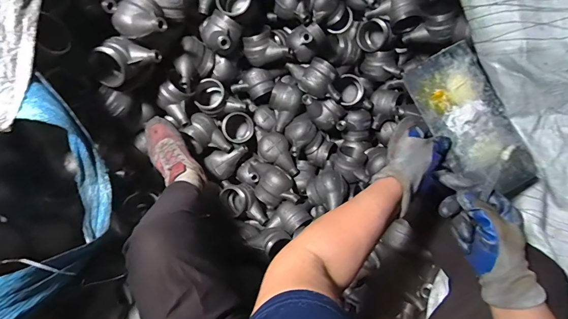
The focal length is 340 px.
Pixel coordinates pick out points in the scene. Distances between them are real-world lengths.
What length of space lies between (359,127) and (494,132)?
1.377 feet

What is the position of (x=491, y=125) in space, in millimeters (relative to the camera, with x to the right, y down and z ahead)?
(317, -52, 518)

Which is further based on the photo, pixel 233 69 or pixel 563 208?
pixel 233 69

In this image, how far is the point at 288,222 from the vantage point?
0.83m

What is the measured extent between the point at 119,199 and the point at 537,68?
83.7cm

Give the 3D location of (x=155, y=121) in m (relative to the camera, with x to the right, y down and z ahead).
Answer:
(-0.304, -0.089, 0.801)

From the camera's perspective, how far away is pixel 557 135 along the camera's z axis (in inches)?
22.51

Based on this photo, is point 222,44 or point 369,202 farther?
point 222,44

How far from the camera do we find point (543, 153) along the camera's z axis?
57.9 centimetres

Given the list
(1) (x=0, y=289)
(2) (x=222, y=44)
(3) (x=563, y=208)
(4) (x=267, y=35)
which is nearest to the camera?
(1) (x=0, y=289)

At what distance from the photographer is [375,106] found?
91.9cm

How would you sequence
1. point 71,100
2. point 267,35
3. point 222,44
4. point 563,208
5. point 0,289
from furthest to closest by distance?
point 267,35 → point 222,44 → point 71,100 → point 563,208 → point 0,289

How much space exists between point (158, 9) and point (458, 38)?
634 mm

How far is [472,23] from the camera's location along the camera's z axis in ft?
2.02

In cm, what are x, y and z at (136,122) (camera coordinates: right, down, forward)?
(-35.1, -8.8, 80.9)

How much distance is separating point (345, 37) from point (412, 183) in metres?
0.58

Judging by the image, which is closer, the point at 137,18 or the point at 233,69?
the point at 137,18

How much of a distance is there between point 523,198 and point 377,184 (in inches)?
11.67

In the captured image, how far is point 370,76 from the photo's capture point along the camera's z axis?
919 mm

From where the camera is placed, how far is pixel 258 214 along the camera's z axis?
2.793 feet

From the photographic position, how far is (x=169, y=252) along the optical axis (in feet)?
1.32

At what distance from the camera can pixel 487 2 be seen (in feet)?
1.89

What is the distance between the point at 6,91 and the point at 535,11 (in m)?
0.82
